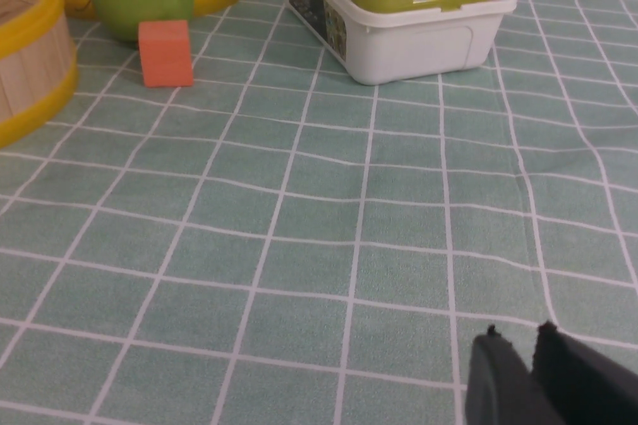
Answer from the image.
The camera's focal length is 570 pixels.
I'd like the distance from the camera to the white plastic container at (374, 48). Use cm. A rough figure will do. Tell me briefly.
The estimated depth of the white plastic container at (374, 48) from the camera is 41 cm.
